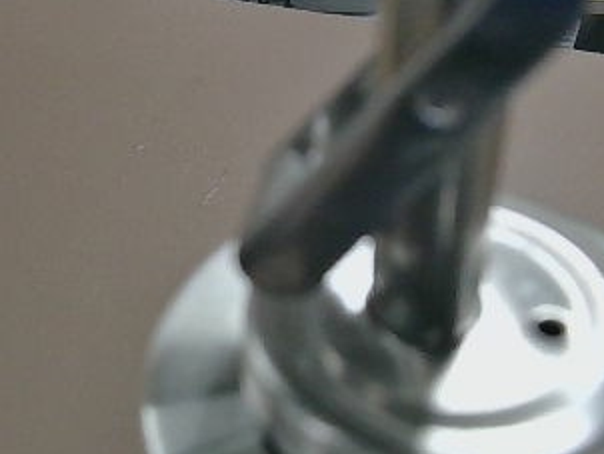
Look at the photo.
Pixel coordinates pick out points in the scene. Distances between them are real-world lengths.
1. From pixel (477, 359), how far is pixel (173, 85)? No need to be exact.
The distance is about 14 inches.
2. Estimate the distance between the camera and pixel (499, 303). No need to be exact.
6 inches.
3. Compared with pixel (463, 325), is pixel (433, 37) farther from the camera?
No
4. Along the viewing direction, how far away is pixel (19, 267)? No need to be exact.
The depth is 15 inches.
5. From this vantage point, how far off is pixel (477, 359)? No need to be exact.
Roughly 5 inches.
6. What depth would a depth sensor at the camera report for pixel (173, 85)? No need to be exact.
18 inches or so.
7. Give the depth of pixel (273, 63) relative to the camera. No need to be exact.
Pixel (273, 63) sits about 19 inches away.
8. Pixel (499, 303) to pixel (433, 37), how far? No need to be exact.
About 2 inches, straight-line.
